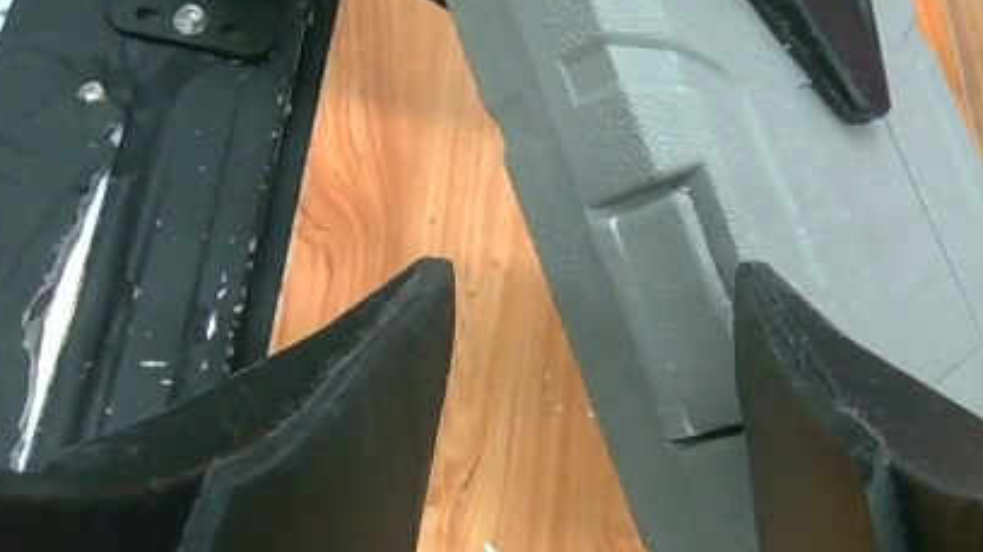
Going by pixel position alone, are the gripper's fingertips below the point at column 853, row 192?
yes
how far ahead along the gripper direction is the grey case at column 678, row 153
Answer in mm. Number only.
22
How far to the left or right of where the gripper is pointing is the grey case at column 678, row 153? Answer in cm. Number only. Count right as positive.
1.4
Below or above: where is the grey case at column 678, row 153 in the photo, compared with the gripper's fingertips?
above
